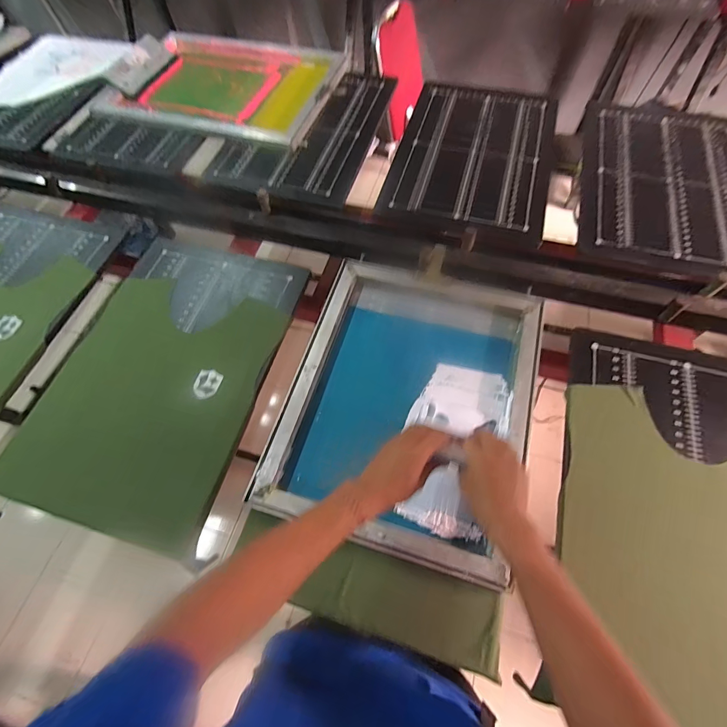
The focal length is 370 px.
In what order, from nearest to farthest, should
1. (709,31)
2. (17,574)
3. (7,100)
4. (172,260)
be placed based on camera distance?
(172,260), (7,100), (17,574), (709,31)

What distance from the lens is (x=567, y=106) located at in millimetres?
1905

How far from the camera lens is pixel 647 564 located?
0.59 meters

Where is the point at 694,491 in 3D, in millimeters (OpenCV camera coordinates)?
(533, 206, 589)

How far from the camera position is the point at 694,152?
35.28 inches

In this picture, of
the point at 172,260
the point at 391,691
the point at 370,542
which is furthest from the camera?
the point at 172,260

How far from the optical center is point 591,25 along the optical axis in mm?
1681

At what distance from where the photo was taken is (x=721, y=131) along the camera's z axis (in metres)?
0.92

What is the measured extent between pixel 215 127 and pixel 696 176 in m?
1.23

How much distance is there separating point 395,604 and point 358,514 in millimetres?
208

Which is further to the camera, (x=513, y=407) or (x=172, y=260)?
(x=172, y=260)

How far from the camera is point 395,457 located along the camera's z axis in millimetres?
465

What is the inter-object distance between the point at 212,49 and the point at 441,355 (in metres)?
1.25

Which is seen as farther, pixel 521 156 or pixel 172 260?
pixel 521 156

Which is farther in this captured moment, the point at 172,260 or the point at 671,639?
the point at 172,260

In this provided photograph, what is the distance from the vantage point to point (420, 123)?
100.4cm

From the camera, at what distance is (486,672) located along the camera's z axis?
0.49 metres

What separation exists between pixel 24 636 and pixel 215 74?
1.84m

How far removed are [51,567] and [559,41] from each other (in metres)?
3.07

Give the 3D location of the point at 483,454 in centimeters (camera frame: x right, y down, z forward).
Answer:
(15.3, 11.6, 46.7)

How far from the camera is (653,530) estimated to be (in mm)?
601

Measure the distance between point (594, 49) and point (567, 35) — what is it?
5.69 inches

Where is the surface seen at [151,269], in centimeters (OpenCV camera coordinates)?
(-47.3, -21.0, 81.5)
